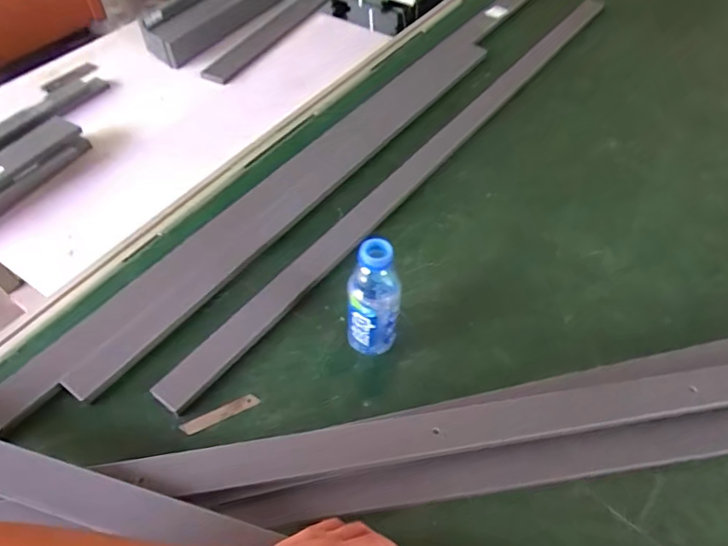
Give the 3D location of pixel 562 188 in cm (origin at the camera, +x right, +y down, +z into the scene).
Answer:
(39.5, -16.7, 98.2)

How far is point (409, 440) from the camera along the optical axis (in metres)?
0.608

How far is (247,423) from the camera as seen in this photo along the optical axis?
0.678 m

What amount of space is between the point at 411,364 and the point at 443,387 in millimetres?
57

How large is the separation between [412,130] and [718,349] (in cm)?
69.1

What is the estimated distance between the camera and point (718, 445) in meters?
0.634

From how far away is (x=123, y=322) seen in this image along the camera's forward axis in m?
0.769

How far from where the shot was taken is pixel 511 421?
0.624 m

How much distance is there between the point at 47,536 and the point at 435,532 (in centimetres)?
41.0

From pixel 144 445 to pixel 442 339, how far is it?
1.438 ft

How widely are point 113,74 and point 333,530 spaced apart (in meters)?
1.385

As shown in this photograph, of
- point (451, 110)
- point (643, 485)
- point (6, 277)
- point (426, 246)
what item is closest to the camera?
point (643, 485)

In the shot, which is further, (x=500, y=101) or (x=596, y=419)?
(x=500, y=101)

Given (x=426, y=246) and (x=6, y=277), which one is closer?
(x=426, y=246)

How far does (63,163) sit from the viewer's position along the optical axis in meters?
1.146

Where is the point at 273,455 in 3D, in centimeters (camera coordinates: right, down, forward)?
(-10.6, 21.6, 59.0)

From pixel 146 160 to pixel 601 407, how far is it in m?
1.174

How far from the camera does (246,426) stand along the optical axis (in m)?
0.676

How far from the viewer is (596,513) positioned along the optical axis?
1.985 feet

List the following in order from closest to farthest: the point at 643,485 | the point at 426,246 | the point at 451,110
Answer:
the point at 643,485
the point at 426,246
the point at 451,110

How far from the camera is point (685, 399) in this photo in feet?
2.107

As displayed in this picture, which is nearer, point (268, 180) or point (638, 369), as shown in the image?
point (638, 369)

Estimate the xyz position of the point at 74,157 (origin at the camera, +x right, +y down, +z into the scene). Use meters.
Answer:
(-0.668, -0.267, 1.167)
